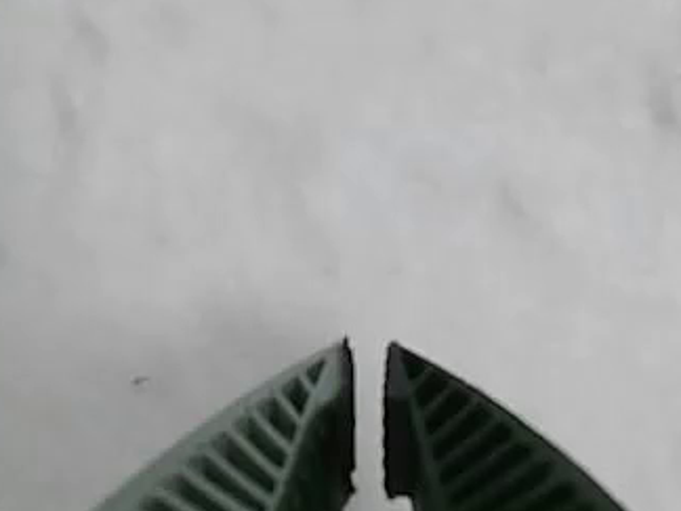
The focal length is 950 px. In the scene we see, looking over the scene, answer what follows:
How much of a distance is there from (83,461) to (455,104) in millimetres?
94

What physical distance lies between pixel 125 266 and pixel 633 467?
0.322ft

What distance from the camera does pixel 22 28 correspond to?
0.623ft

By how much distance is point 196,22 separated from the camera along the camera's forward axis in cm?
18.3

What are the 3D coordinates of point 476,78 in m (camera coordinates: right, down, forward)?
(0.025, -0.033, 0.173)

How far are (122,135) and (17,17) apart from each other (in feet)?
0.109

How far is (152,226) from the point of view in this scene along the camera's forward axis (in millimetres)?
180

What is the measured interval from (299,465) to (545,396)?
0.222 feet

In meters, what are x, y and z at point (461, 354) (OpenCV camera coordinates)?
(0.021, 0.018, 0.168)

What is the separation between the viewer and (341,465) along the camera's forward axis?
12.5 centimetres

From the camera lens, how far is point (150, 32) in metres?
0.185

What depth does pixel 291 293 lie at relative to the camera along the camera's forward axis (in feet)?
0.571

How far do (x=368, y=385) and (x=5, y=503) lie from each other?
70mm

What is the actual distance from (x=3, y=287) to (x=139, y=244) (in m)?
0.028

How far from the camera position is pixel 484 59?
17.3cm

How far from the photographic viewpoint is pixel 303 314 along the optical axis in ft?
0.568

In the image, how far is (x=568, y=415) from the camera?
6.46 inches

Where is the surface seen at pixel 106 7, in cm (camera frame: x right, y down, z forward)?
(-4.6, -4.8, 18.7)
